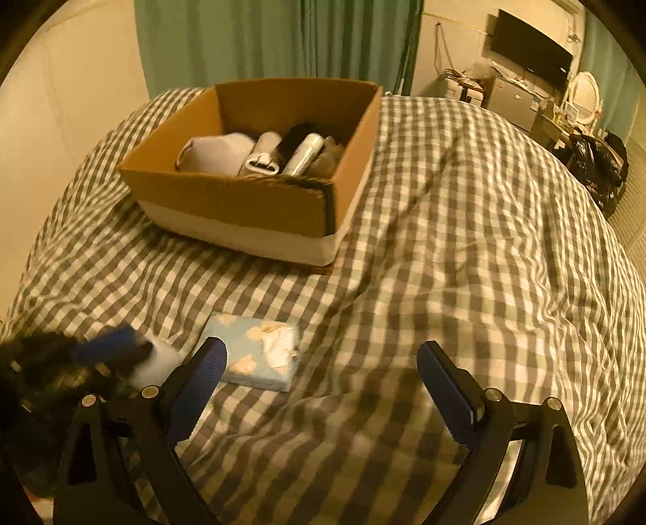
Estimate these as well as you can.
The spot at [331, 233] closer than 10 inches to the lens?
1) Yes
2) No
1)
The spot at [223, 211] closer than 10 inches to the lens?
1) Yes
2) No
1)
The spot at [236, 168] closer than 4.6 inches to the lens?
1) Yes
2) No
2)
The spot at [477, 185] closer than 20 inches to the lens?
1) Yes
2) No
1)
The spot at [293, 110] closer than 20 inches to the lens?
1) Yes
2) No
1)
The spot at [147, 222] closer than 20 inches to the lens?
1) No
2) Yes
2)
